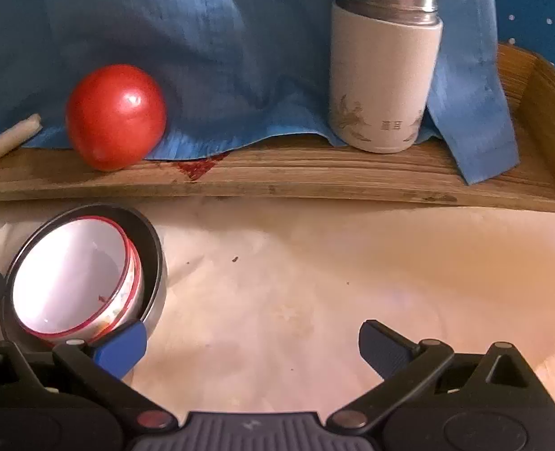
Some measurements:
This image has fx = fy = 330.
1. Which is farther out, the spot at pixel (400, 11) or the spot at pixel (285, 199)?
the spot at pixel (285, 199)
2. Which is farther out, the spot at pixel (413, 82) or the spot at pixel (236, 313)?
the spot at pixel (236, 313)
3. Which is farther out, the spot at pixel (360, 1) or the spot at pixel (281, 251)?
the spot at pixel (281, 251)
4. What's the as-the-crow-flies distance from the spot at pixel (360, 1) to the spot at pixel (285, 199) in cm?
about 14.7 centimetres
